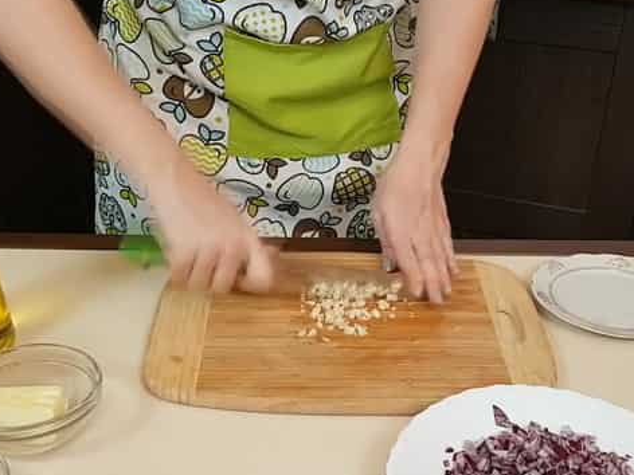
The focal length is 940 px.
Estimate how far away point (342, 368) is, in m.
0.890
